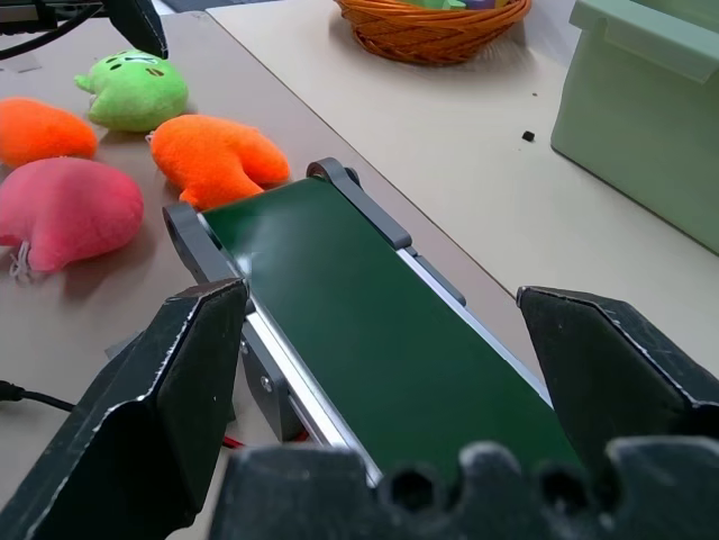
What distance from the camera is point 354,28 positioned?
0.57 m

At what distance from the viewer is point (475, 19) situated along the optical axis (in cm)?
50.6

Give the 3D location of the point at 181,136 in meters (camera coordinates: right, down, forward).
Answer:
(-0.130, -0.099, 0.333)

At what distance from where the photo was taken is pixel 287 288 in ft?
0.78

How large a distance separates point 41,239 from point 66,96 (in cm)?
25.6

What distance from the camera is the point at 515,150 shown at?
475 millimetres

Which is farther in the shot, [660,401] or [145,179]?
[145,179]

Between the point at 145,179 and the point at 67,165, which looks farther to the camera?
the point at 145,179

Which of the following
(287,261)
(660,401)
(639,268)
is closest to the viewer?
(660,401)

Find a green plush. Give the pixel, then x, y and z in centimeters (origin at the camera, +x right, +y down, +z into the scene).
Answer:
[138, 91], at (-18.7, -15.4, 38.3)

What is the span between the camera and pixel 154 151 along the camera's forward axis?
33.6cm

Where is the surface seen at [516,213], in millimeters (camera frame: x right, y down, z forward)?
(148, -50, 403)

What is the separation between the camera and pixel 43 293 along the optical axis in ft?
0.94

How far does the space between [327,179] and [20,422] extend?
226mm

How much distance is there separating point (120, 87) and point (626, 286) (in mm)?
453

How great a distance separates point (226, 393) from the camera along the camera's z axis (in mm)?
85

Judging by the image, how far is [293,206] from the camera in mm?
283

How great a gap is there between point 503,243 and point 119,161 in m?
0.34
